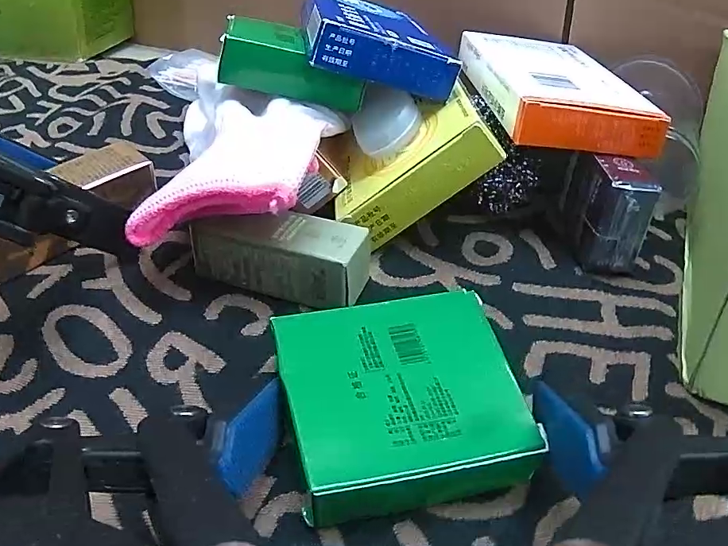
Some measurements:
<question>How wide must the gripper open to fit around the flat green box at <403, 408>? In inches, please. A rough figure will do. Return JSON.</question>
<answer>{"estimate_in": 2}</answer>
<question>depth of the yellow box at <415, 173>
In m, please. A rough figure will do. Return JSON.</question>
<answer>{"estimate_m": 0.21}</answer>
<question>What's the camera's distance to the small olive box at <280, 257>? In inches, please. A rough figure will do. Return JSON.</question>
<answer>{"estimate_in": 8}</answer>
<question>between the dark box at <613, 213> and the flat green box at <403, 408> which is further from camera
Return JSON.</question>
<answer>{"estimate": "dark box"}</answer>
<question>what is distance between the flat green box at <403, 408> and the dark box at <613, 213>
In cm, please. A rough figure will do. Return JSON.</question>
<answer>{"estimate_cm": 12}</answer>
